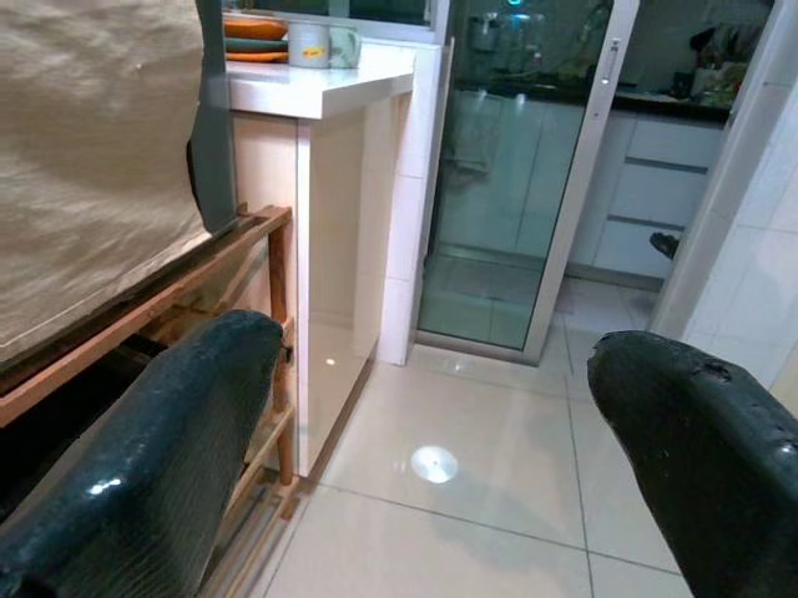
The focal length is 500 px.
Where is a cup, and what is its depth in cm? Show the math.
Position in the image: (308, 37)
Opposite edges: (288, 44), (329, 44)
Apparent size = 329 - 288 = 41 px
Actual size ≈ 7.6 cm
Distance = focal length · actual size / apparent size = 500 · 7.6 / 41 = 92.7 cm
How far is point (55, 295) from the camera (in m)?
0.368
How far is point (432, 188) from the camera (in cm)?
122.2
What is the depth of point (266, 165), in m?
0.701
